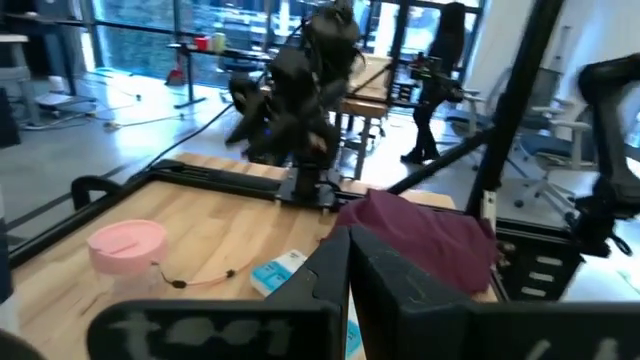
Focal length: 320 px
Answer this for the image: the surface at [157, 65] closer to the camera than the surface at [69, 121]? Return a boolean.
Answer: False
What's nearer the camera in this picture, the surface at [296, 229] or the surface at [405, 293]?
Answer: The surface at [405, 293].
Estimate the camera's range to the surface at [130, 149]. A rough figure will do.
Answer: 3.1 m.
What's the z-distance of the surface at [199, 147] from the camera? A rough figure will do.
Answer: 3.3 m.
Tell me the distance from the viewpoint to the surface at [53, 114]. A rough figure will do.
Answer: 3.7 m.
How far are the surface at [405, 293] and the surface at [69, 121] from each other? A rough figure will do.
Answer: 4.6 m.
